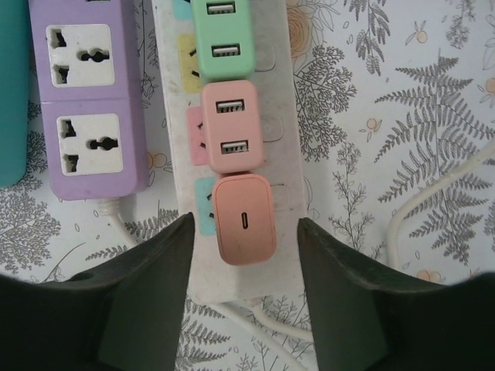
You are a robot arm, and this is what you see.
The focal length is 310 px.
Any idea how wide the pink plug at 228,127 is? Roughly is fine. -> approx. 25 millimetres
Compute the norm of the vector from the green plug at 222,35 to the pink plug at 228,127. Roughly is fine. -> approx. 40 millimetres
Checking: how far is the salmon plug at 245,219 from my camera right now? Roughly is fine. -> approx. 141 millimetres
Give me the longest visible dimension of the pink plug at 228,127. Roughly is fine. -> approx. 40 millimetres
